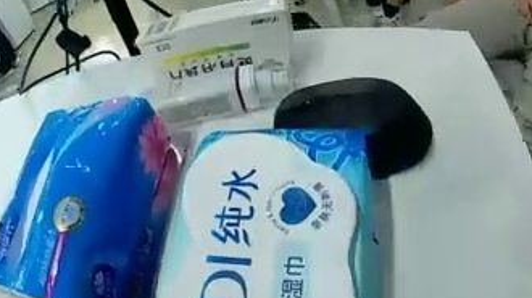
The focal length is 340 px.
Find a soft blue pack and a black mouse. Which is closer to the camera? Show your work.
Soft blue pack: pixel (81, 226), depth: about 14.6 cm
Black mouse: pixel (376, 105), depth: about 19.2 cm
Comparison: 14.6 < 19.2
Answer: soft blue pack
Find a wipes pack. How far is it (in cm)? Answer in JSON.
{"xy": [268, 293], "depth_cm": 11.6}
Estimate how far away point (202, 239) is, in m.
0.128
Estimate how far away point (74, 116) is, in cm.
18.3
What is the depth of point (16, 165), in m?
0.263
